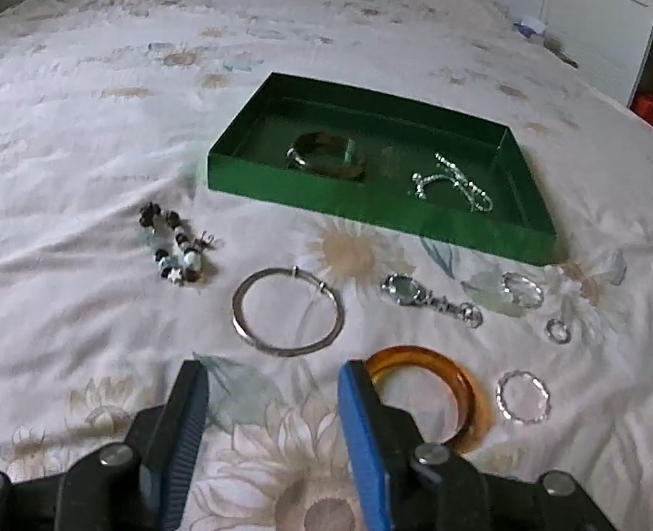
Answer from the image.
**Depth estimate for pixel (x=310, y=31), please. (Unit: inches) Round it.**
Somewhere near 31 in.

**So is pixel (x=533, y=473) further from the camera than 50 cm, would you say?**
Nope.

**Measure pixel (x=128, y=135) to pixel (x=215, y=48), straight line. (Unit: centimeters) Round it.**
I get 33 cm.

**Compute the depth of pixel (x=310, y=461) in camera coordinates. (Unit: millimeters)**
Looks like 205 mm.

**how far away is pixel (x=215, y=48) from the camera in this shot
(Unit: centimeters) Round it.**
Roughly 64 cm.

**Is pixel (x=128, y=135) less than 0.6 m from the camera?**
Yep.

